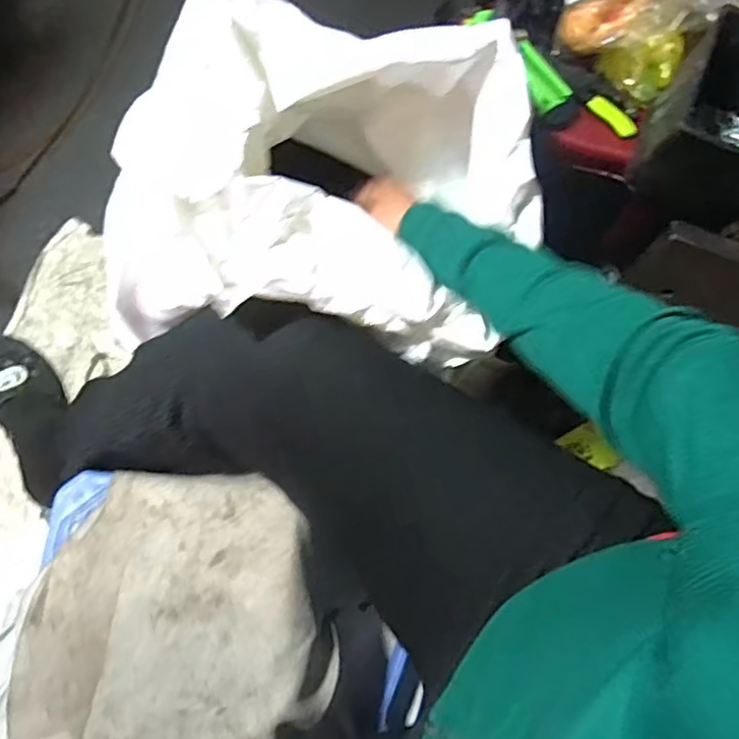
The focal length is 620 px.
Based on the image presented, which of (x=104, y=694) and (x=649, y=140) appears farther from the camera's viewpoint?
(x=649, y=140)

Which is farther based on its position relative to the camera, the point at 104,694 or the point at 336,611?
the point at 336,611

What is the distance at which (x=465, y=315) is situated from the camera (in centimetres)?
52.2

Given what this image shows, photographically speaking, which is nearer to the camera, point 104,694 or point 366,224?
point 366,224

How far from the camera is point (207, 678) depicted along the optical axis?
550 millimetres

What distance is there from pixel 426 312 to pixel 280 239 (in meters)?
0.13

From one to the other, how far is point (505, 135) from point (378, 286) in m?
0.19

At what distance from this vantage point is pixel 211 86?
41.3 cm

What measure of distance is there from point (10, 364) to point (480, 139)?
0.65 m

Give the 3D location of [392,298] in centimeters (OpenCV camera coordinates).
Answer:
(1.8, -5.7, 49.3)

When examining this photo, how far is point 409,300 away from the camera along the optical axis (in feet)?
1.63

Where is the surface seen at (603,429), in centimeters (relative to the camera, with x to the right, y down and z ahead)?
(14.6, 3.6, 41.1)

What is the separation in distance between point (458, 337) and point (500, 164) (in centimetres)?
17.0

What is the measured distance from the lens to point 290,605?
57.6 centimetres

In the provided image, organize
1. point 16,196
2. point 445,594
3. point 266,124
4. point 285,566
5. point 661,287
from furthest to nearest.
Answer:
point 16,196
point 661,287
point 285,566
point 445,594
point 266,124

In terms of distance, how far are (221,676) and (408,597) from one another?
0.19 m

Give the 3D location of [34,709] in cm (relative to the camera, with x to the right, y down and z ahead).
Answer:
(-28.7, 28.9, 53.0)

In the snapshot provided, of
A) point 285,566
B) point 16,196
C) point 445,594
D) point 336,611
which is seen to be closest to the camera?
point 445,594

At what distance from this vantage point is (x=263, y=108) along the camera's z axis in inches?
17.43

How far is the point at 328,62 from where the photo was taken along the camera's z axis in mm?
461

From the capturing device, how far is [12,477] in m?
0.81

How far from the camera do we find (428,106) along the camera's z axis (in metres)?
0.58

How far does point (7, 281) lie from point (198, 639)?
0.62 m
